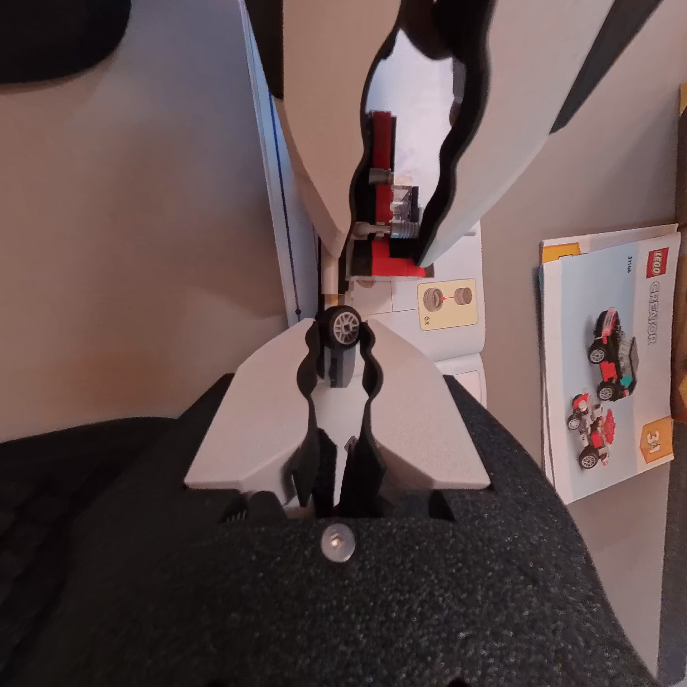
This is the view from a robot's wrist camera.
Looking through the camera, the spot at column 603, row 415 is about 236 mm away.
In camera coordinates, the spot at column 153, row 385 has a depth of 155 mm.
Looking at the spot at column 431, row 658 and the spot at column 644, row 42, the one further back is the spot at column 644, row 42.
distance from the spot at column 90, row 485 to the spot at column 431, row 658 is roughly 167 mm
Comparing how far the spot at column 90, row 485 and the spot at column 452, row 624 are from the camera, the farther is the spot at column 90, row 485.
